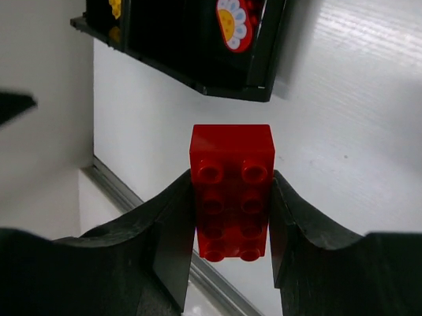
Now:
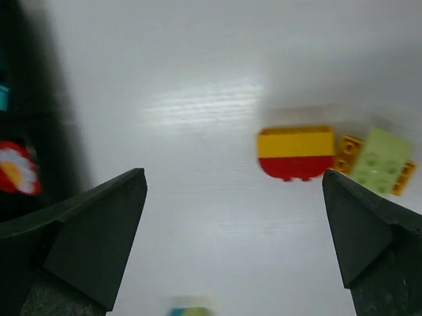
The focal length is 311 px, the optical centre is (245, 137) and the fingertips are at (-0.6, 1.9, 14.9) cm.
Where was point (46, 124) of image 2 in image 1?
out of view
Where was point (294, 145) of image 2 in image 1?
out of view
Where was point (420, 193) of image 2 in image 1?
out of view
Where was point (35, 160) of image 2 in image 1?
[261, 17]
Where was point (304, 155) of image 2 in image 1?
out of view
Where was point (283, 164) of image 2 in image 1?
out of view
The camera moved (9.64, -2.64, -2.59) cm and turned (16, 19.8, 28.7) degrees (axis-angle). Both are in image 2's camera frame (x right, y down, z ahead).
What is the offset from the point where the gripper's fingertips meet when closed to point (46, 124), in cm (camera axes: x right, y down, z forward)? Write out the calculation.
Match in image 1: out of view, so can't triangulate
Depth ≈ 30.6 cm
Right of the camera ≈ -19.9 cm
Down from the camera ≈ -1.2 cm
From the fingertips = (right, down, depth) - fingertips = (-19.9, -1.2, 30.6) - (-0.6, 1.9, 14.9) = (-19.3, -3.1, 15.7) cm
Between the fingers? no
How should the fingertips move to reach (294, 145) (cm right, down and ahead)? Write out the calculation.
Match in image 1: out of view, so can't triangulate
Depth ≈ 25.6 cm
Right of the camera = (x - centre x) × depth / focal length = (294 - 245) × 25.6 / 311 = 4.0 cm
Down from the camera = (y - centre y) × depth / focal length = (145 - 137) × 25.6 / 311 = 0.7 cm
From the fingertips = (right, down, depth) - fingertips = (4.0, 0.7, 25.6) - (-0.6, 1.9, 14.9) = (4.6, -1.2, 10.7) cm
Between the fingers? no
